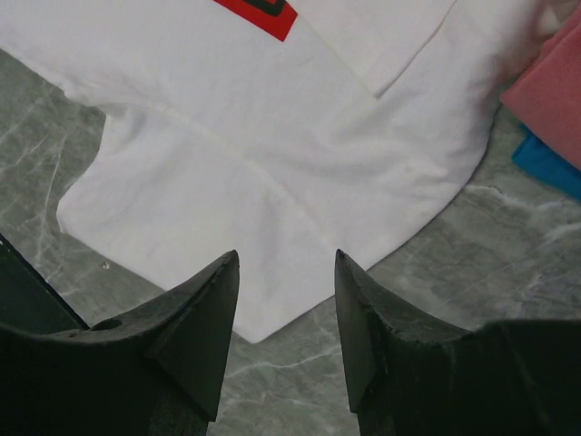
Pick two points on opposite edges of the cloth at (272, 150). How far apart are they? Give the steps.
Actual size ≈ 21.2 cm
Edges: (272, 35), (272, 332)
Apparent size = 332 - 35 = 297 px
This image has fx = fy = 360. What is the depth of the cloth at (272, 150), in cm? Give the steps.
Depth = focal length * actual size / apparent size = 360 * 21.2 / 297 = 25.7 cm
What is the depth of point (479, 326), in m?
0.220
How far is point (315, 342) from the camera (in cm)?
26.3
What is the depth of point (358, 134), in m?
0.226
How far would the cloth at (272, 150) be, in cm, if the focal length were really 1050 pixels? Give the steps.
Depth = focal length * actual size / apparent size = 1050 * 21.2 / 297 = 74.9 cm
